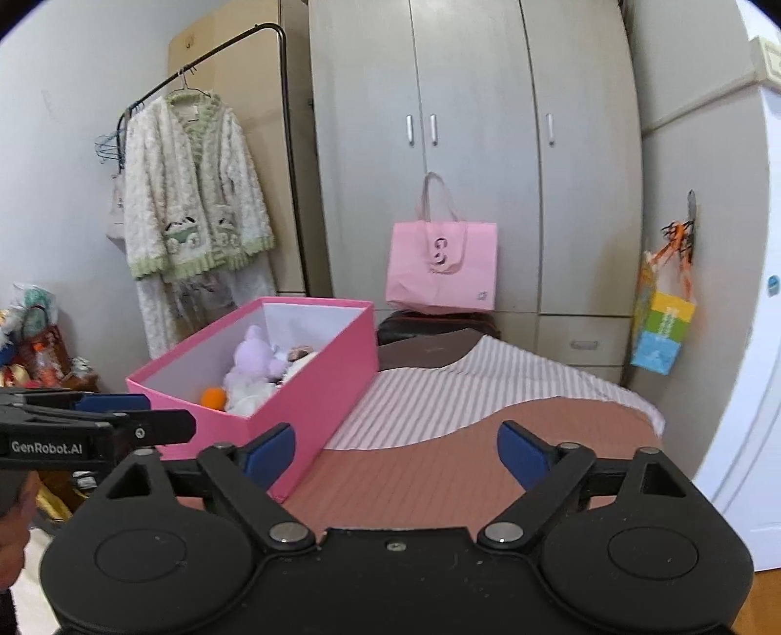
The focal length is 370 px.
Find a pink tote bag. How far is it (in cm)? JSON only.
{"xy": [443, 265], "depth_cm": 101.6}
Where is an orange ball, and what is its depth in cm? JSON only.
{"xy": [213, 397], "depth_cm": 42.6}
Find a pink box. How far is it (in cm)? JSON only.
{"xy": [323, 391], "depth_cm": 39.0}
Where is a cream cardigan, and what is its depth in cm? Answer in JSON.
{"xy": [196, 215], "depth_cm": 98.8}
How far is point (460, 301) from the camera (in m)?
1.001
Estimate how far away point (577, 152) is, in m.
0.881
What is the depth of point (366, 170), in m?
1.059
